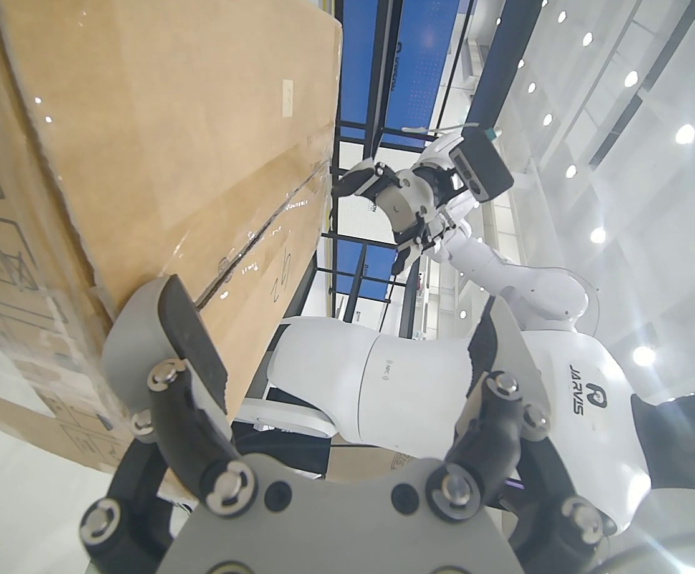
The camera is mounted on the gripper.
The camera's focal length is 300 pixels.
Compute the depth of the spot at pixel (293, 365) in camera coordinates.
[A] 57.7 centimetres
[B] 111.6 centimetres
[A]
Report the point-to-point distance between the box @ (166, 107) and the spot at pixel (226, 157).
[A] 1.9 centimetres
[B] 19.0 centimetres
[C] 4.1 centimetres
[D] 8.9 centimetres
[C]
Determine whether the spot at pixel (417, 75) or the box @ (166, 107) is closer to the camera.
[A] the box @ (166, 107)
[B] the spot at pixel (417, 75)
[A]
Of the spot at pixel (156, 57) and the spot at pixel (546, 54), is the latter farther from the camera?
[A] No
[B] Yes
[B]
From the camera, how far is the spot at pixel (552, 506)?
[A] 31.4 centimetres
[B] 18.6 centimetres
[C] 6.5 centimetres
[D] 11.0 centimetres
[C]
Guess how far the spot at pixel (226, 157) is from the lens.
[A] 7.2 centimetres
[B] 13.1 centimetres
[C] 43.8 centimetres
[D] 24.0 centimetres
[B]
